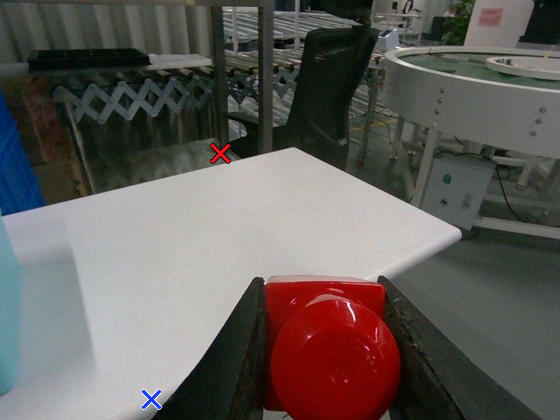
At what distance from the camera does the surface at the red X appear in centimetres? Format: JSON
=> {"result_cm": 163}
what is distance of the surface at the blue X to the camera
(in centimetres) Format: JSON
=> {"result_cm": 34}
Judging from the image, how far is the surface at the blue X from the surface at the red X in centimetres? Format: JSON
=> {"result_cm": 138}
